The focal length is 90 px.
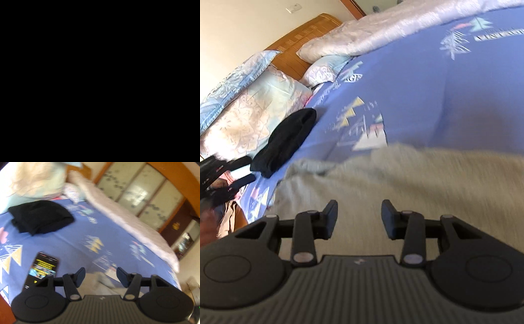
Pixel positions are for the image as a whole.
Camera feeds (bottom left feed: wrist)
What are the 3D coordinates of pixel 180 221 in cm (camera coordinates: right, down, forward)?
(233.1, -80.4, 197.6)

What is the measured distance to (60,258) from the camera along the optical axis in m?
0.278

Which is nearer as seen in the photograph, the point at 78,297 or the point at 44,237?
the point at 78,297

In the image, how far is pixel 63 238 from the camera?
0.352 m

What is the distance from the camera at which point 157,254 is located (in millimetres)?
946

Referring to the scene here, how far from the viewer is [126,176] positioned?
1.651m

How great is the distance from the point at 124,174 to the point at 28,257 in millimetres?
2370

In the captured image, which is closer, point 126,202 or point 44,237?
point 44,237

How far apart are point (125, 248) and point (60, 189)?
0.635 metres

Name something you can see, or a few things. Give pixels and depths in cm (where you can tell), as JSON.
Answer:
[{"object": "pants", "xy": [95, 285]}, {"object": "black printed packet", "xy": [42, 269], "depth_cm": 20.5}, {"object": "pale quilt", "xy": [125, 219], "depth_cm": 97.9}, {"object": "folded black garment", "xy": [40, 217], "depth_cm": 26.7}, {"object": "wardrobe", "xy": [143, 193], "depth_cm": 176.6}]

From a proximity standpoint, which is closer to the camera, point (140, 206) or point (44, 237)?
point (44, 237)

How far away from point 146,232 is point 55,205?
42.46 inches

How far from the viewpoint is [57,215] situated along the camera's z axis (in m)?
0.358

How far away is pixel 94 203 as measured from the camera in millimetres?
881

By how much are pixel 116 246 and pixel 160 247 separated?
0.758m

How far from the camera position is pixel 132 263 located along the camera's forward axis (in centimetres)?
52.5

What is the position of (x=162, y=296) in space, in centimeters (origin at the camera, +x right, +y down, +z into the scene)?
(4.5, 3.7, 5.3)

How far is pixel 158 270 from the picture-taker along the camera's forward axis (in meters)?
0.701
